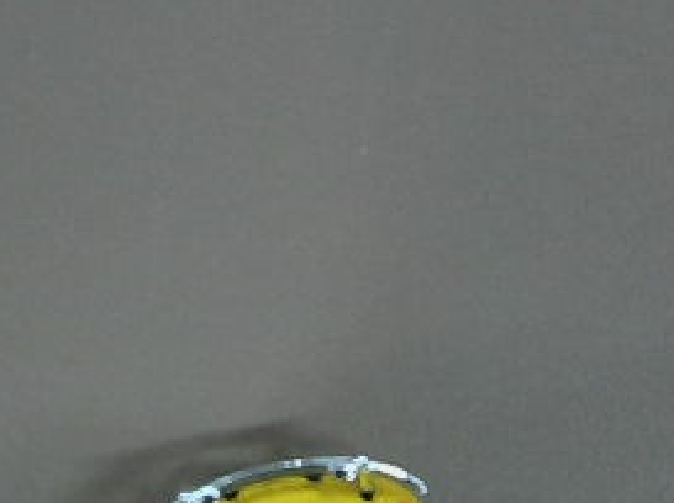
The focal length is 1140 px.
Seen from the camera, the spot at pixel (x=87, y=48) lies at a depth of 7.0 inches.
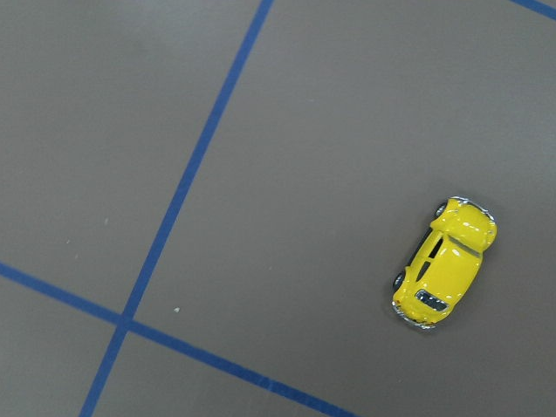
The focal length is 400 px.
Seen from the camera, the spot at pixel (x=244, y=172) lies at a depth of 14.0 inches.
